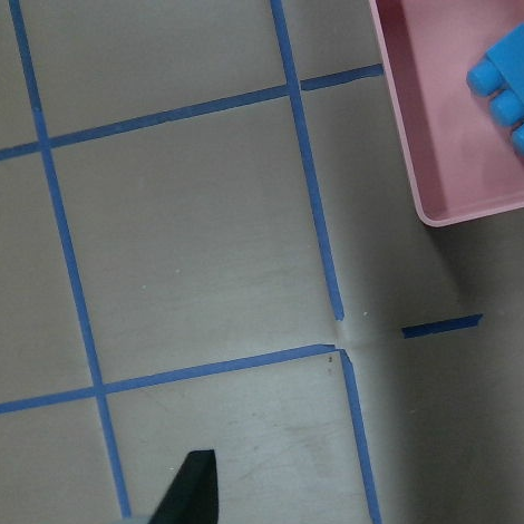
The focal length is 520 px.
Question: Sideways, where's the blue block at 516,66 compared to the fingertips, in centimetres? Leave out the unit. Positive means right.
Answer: +13.2

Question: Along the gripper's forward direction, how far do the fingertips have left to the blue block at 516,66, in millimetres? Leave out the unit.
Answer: 288

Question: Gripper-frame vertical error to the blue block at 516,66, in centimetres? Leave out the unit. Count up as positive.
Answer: +19.3

